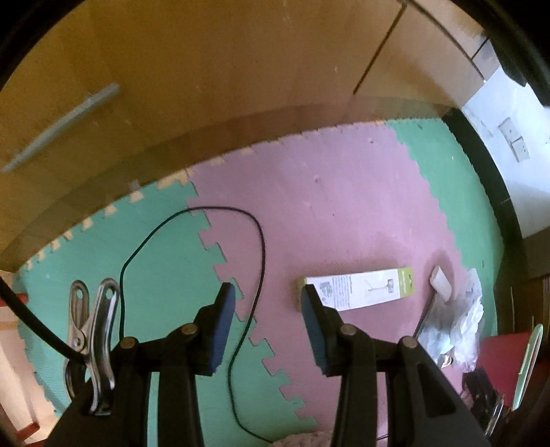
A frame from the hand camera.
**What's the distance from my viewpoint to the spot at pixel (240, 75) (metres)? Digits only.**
0.175

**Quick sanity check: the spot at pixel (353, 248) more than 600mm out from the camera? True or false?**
False.

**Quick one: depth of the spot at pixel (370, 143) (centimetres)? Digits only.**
43.6

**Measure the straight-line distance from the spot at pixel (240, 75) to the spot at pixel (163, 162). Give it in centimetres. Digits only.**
18.0

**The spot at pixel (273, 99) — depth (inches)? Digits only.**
9.2

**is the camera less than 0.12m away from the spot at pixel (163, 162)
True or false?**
False.

